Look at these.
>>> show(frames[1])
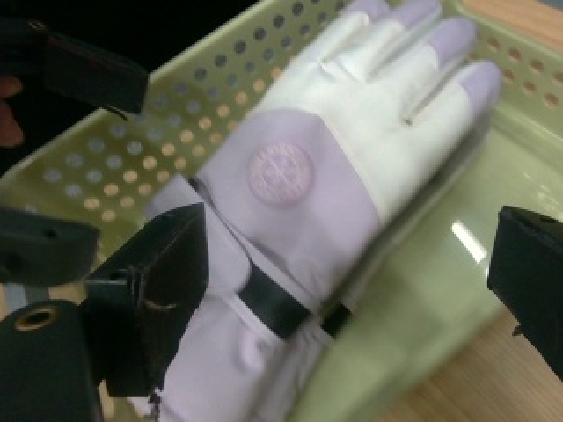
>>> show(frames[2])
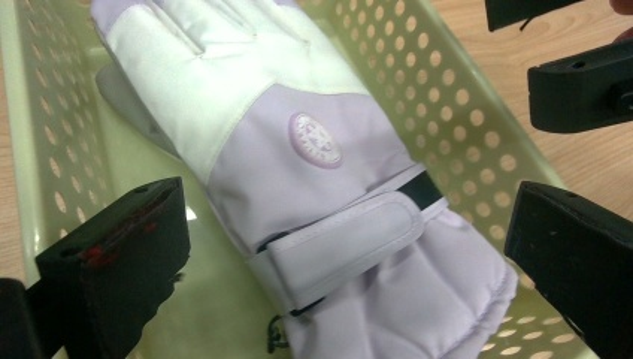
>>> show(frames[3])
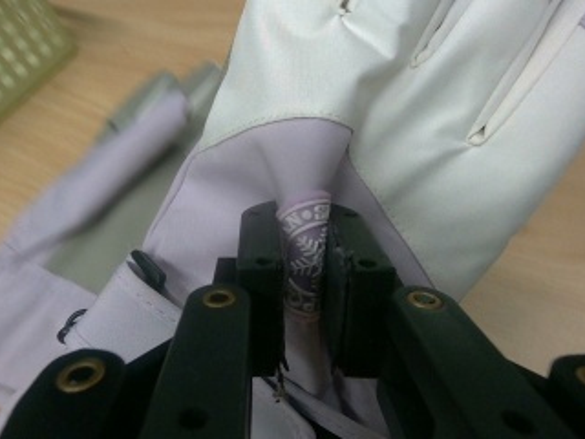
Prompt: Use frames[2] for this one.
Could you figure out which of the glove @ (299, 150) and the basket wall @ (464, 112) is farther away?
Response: The basket wall.

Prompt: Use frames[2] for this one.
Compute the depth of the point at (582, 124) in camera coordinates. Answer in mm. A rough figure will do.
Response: 96 mm.

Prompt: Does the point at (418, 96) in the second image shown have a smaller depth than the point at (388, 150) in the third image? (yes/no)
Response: No.

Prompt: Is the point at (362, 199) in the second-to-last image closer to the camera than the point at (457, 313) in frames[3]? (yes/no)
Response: No.

